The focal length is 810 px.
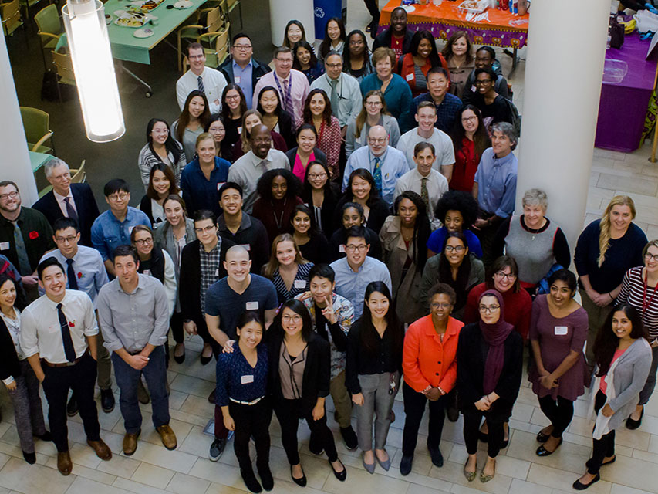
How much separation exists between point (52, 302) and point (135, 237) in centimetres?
71

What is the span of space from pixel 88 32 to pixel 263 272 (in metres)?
3.10

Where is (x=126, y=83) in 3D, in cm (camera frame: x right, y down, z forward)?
(-283, -227, 1116)

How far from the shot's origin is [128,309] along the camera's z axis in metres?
5.27

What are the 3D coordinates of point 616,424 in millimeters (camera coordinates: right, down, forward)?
(1823, 1122, 5135)

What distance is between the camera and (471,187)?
6894mm

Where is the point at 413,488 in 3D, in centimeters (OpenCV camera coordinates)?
(57, 162, 543)

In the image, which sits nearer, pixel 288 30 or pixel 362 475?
pixel 362 475

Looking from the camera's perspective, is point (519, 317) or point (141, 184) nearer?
point (519, 317)

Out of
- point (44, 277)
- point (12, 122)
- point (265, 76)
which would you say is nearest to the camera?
point (44, 277)

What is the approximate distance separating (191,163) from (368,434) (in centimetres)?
262

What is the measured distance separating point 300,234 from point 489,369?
1.69m

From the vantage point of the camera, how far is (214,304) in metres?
5.38

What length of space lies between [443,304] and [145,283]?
6.35 feet

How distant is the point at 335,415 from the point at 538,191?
2.19 m

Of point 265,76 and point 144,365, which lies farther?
point 265,76

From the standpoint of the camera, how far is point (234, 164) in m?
6.58

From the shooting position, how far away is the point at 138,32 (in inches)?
406

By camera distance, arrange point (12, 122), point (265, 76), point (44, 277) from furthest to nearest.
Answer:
point (265, 76) → point (12, 122) → point (44, 277)

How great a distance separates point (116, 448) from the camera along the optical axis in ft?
19.0

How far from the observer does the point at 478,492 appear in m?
5.38

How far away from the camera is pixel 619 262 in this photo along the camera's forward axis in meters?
5.52

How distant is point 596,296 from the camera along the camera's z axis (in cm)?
571
